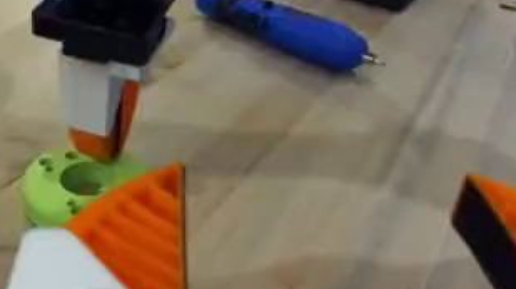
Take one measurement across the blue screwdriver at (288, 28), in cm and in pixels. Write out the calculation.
Actual size ≈ 4.3 cm
Edge pixels: (281, 49), (295, 10)
Size in pixels = √((295 - 281)² + (49 - 10)²) = 41 px
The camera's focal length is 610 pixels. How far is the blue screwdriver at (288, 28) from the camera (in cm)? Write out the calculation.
Depth = focal length × actual size / size in pixels = 610 × 4.3 / 41 = 64.0 cm
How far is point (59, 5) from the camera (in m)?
0.33
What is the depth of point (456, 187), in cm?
48.4
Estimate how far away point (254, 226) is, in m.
0.43
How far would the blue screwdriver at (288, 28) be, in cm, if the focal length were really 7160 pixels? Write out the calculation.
Depth = focal length × actual size / size in pixels = 7160 × 4.3 / 41 = 750.9 cm
